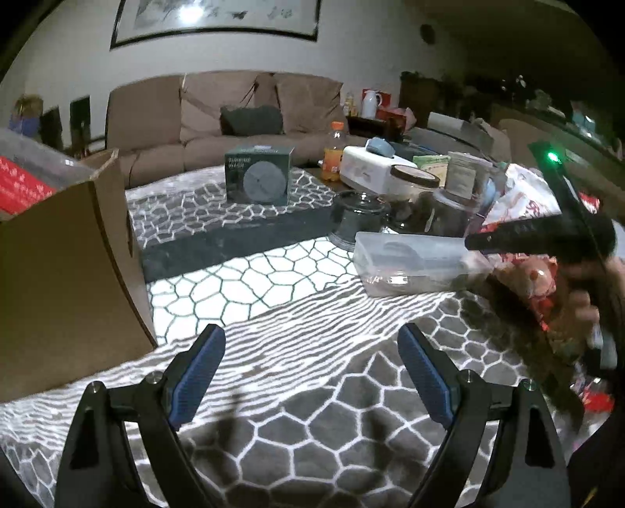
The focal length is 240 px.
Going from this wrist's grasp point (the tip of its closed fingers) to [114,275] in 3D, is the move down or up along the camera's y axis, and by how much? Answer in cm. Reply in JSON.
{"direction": "up", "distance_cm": 2.6}

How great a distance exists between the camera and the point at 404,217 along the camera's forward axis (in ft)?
1.371

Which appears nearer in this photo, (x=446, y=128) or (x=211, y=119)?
(x=446, y=128)

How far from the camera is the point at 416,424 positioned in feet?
0.444

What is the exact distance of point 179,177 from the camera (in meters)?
0.478

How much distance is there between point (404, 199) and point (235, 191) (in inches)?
12.02

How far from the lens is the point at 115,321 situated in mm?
130

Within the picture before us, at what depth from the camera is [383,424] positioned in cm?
13.8

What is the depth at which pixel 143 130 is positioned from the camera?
41.85 inches

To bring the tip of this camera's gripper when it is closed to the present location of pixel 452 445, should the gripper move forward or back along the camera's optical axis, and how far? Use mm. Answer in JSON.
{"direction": "back", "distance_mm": 90}

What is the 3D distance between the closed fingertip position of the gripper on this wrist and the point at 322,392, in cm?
6.9

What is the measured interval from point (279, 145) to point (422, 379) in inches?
48.57

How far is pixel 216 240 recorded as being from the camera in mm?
318

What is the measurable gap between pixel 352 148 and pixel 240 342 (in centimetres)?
51.8

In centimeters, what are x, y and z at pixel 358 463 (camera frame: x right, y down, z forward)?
(3.0, 13.0, 11.4)

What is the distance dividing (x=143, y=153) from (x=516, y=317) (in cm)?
141.0

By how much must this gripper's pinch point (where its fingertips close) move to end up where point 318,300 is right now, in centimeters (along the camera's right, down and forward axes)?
(0.7, 0.4, 11.4)

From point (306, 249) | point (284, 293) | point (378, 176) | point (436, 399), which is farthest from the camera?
point (378, 176)

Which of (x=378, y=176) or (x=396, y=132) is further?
(x=396, y=132)

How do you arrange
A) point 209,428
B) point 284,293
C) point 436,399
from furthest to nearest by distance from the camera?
point 284,293 → point 209,428 → point 436,399

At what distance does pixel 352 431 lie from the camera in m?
0.134

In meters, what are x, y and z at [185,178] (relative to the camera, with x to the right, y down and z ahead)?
(-0.295, -0.194, 0.483)

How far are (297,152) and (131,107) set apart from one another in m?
1.178

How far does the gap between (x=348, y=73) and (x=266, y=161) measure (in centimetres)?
210.8

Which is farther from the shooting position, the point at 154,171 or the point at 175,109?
the point at 175,109

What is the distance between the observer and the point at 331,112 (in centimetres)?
155.7

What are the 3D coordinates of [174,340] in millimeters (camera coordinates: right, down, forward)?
(-122, 69, 181)
